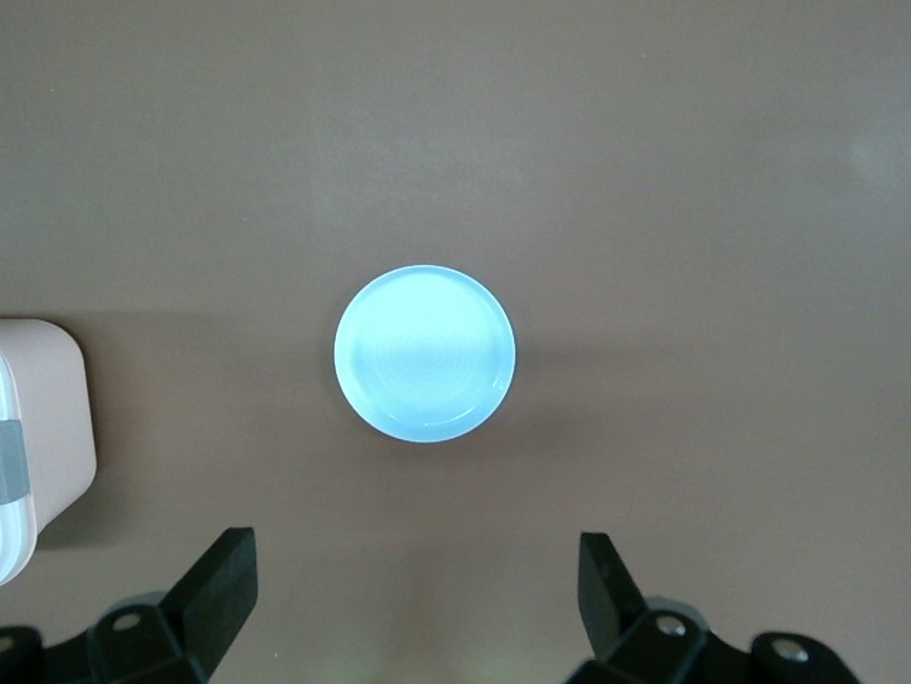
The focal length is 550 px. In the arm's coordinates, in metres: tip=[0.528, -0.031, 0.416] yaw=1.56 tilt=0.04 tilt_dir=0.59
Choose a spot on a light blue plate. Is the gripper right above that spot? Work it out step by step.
Light blue plate: pixel (424, 342)
Spot straight below the gripper: (436, 343)
Offset right in the picture ~ -0.012 m
Offset up in the picture ~ 0.001 m
Picture right, in the arm's axes = (cos(yaw), sin(yaw)) = (cos(1.56), sin(1.56)) = (0.011, 1.000)
Picture up, in the arm's axes = (-sin(yaw), cos(yaw)) = (-1.000, 0.011)
Move = offset right * picture right + offset up * picture up = -0.012 * (0.011, 1.000) + 0.001 * (-1.000, 0.011) = (-0.001, -0.012) m
New position = tip + move = (0.528, -0.031) + (-0.001, -0.012) = (0.527, -0.043) m
Distance to move = sqrt((-0.001)**2 + (-0.012)**2) = 0.012 m
Lined up (within 0.02 m)? 0.012 < 0.02, so yes
